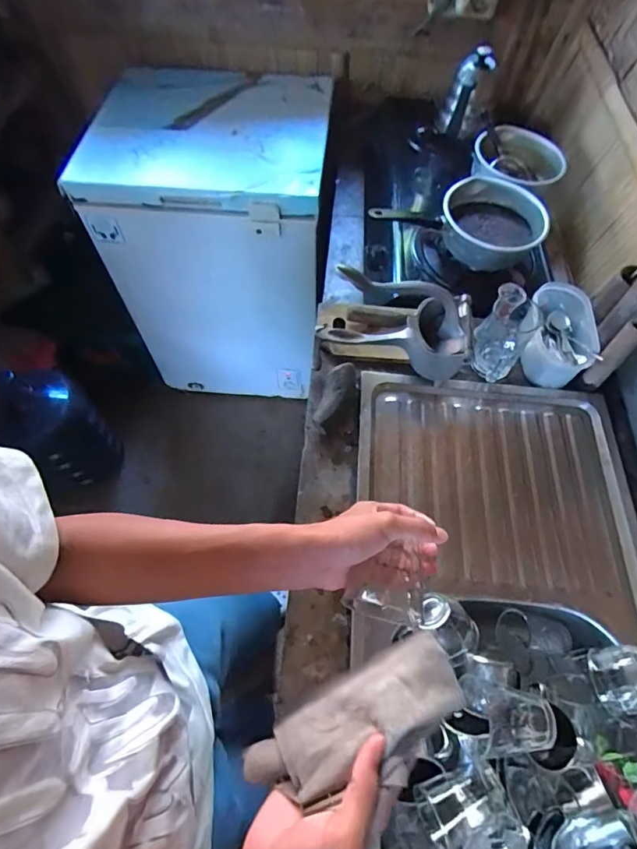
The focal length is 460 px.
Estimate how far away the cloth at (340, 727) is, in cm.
34.3
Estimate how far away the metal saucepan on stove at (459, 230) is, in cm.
88.7
